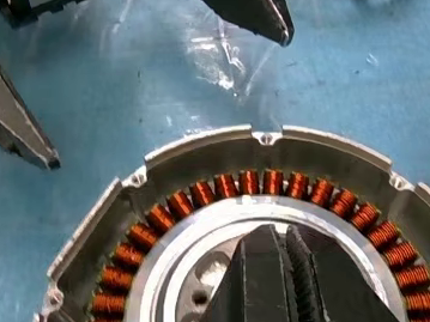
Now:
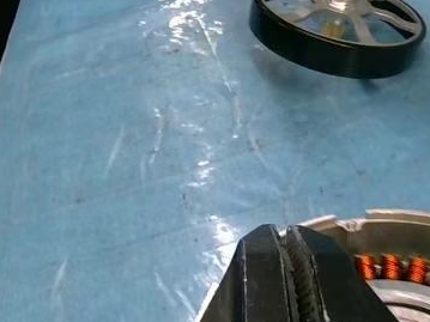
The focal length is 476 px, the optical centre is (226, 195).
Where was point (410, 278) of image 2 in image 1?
[312, 199]
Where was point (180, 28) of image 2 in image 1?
out of view
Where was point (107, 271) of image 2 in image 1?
hidden
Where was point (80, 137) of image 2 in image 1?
out of view
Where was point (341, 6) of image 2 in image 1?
out of view
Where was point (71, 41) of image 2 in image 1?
out of view
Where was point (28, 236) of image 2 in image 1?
out of view
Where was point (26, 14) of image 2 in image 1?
out of view
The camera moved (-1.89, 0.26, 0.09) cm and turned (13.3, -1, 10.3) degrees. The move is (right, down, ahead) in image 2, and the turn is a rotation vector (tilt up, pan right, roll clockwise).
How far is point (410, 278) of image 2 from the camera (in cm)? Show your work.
In image 1: (312, 199)
Lens distortion: small
With the camera's turn undone = (312, 199) rotated by (-13.3, 1, -10.3) degrees = (332, 294)
Parallax in x = 332 - 410 = -78 px
Pixels from centre = 332 - 226 = 106 px
Depth = (focal length × move right - pixels from centre × move ahead) / parallax = (476 × (-1.89) - 106 × 0.09) / (-78) = (-899.64 - 9.54) / (-78) = -909.18 / (-78) = 11.7 cm
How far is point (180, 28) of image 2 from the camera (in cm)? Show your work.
In image 1: out of view, so can't triangulate
Depth by eye ≈ 29.9 cm
